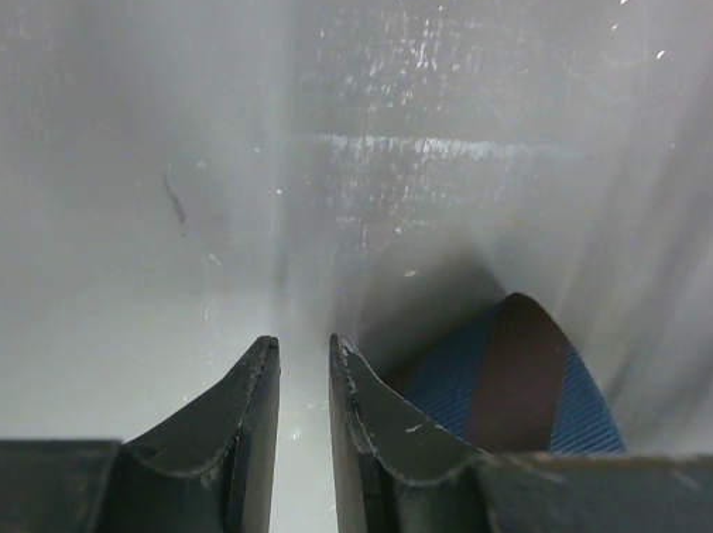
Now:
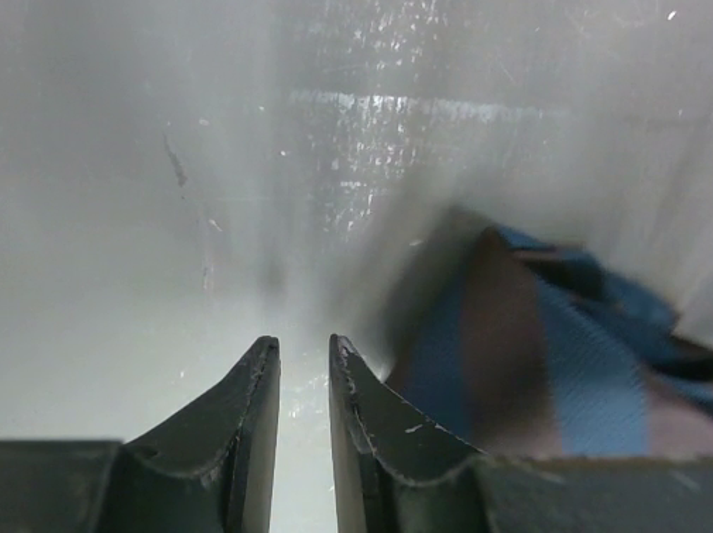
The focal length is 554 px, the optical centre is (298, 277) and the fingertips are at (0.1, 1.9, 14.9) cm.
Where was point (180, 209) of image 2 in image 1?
[179, 244]
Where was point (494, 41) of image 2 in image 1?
[484, 83]
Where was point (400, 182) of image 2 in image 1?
[393, 217]
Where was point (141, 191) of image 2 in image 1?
[143, 227]
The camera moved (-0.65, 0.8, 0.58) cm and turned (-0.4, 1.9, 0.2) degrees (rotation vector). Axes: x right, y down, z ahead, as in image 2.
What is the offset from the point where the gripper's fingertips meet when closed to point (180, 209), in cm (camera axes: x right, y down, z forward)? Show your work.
Match in image 1: (179, 244)
Lens distortion: small
Corrected for the turn = (179, 244) rotated by (0.4, -1.9, -0.2) degrees = (159, 240)
Shift in y = 240 - 209 = 31 px
Pixels from centre = 240 - 277 = -37 px
Depth = (focal length · move down - pixels from centre · move ahead) / shift = (554 · 0.8 - (-37) · 0.58) / 31 = (443.2 - (-21.46)) / 31 = 464.66 / 31 = 15.0 cm
Right of the camera = (x - centre x) · depth / focal length = (180 - 298) · 15.0 / 554 = -3.2 cm
Down from the camera = (y - centre y) · depth / focal length = (209 - 277) · 15.0 / 554 = -1.8 cm
Offset = (right, down, depth) - fingertips = (-3.2, -1.8, 15.0) - (0.1, 1.9, 14.9) = (-3.3, -3.7, 0.1) cm
If I closed now, would that point be between the fingertips? no
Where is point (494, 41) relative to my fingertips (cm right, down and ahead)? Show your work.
Match in image 1: (484, 83)
Lens distortion: small
Corrected for the turn = (484, 83) rotated by (0.4, -1.9, -0.2) degrees = (464, 80)
Shift in y = 80 - 41 = 39 px
Pixels from centre = 80 - 277 = -197 px
Depth = (focal length · move down - pixels from centre · move ahead) / shift = (554 · 0.8 - (-197) · 0.58) / 39 = (443.2 - (-114.26)) / 39 = 557.46 / 39 = 14.3 cm
Right of the camera = (x - centre x) · depth / focal length = (494 - 298) · 14.3 / 554 = 5.1 cm
Down from the camera = (y - centre y) · depth / focal length = (41 - 277) · 14.3 / 554 = -6.1 cm
Offset = (right, down, depth) - fingertips = (5.1, -6.1, 14.3) - (0.1, 1.9, 14.9) = (5.0, -8.0, -0.6) cm
If I closed now, would that point be between the fingertips? no
